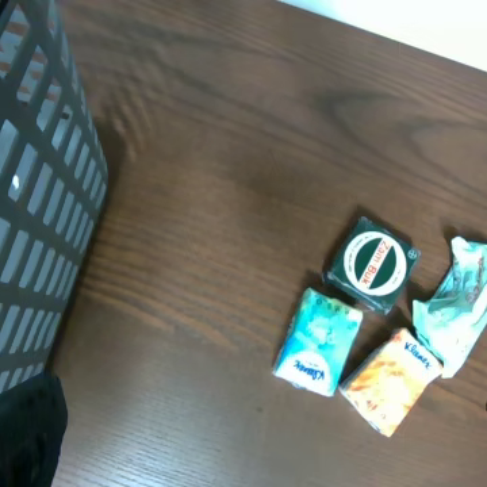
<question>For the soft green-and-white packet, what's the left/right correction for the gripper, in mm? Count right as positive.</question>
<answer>145</answer>
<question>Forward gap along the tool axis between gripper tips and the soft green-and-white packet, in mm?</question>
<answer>228</answer>
